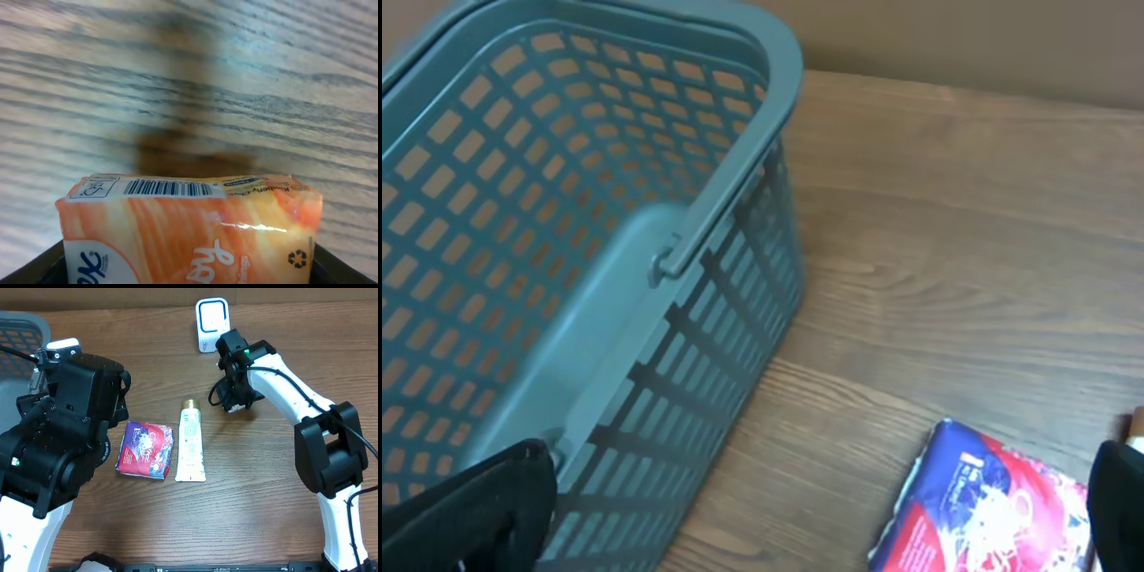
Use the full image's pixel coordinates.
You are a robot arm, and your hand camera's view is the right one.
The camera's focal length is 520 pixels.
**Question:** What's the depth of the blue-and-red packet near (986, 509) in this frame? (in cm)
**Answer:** 35

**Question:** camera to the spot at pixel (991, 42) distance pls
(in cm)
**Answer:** 54

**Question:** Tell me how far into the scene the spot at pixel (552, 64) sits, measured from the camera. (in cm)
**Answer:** 45

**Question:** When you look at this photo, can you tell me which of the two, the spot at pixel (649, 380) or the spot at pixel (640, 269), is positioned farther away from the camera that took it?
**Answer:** spot at pixel (640, 269)

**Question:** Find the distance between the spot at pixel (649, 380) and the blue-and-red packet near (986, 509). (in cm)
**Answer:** 25

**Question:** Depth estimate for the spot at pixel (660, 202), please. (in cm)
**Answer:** 58

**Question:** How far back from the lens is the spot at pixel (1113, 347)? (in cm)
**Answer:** 43

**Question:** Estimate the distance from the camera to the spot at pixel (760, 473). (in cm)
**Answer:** 47

